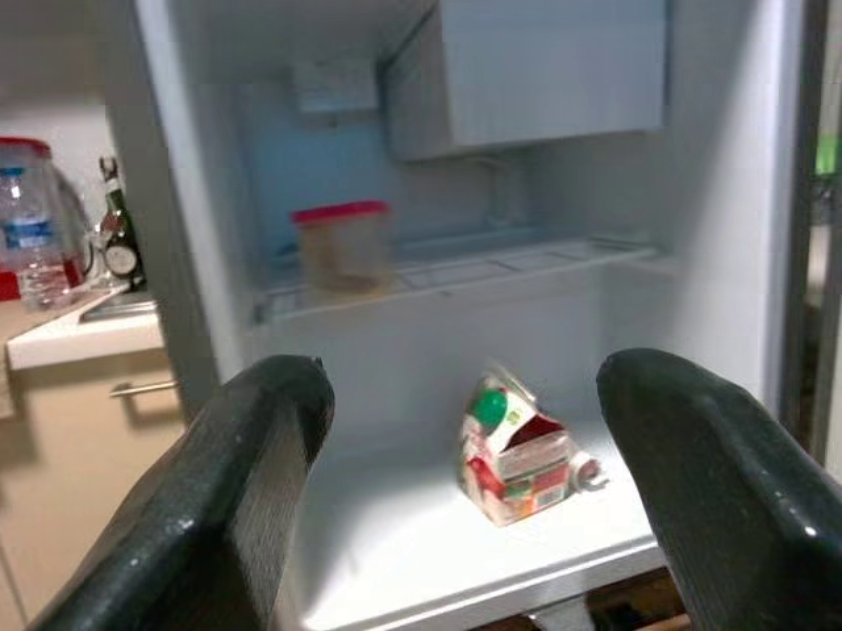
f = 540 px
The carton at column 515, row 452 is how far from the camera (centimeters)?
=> Approximately 41.4 cm.
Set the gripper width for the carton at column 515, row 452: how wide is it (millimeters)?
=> The carton at column 515, row 452: about 110 mm.
